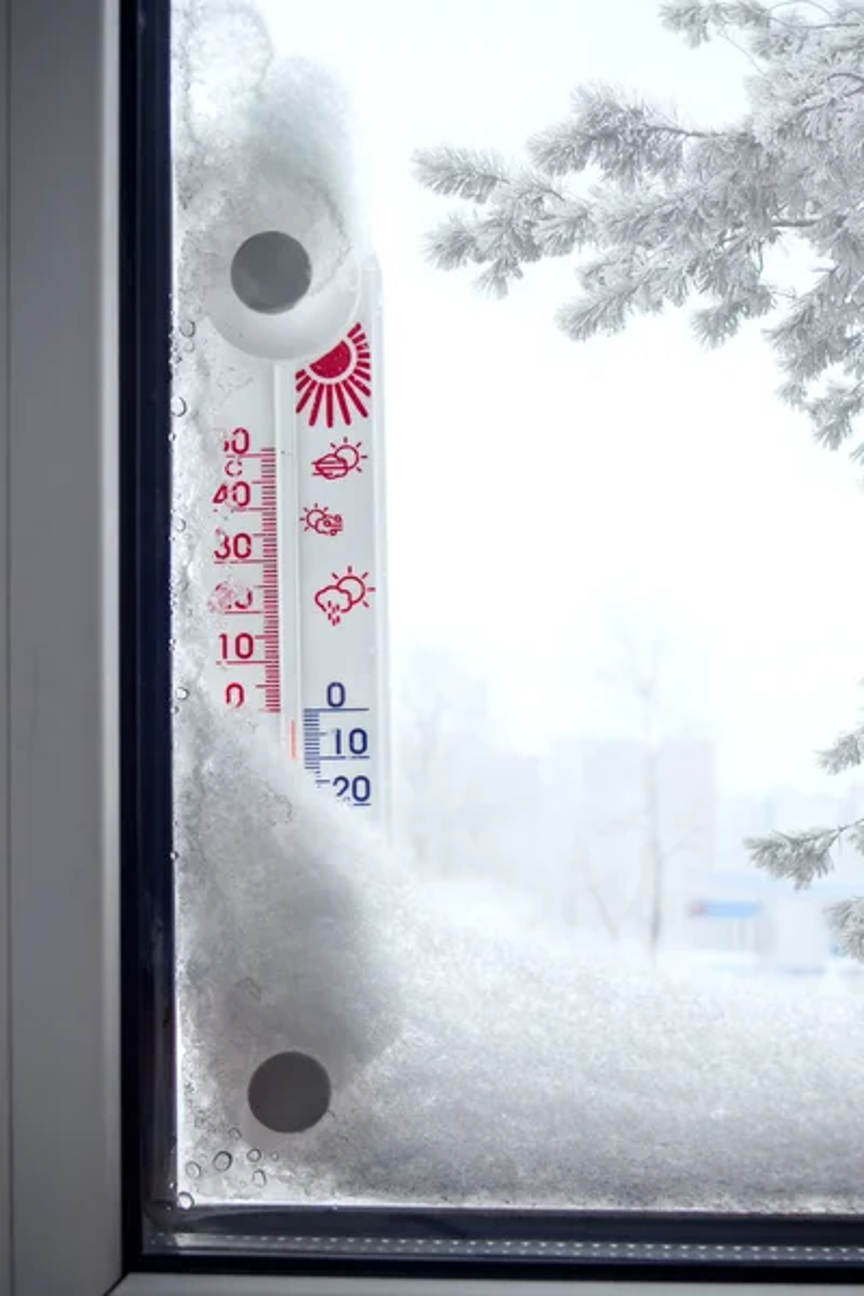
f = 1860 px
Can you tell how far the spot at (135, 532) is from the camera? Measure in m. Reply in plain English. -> The camera depth at the spot at (135, 532) is 0.381m.
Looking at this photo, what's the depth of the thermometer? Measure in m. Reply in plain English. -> The z-distance from the camera to the thermometer is 0.386m.
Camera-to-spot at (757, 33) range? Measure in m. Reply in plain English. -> Along the camera's viewing axis, the spot at (757, 33) is 0.382m out.
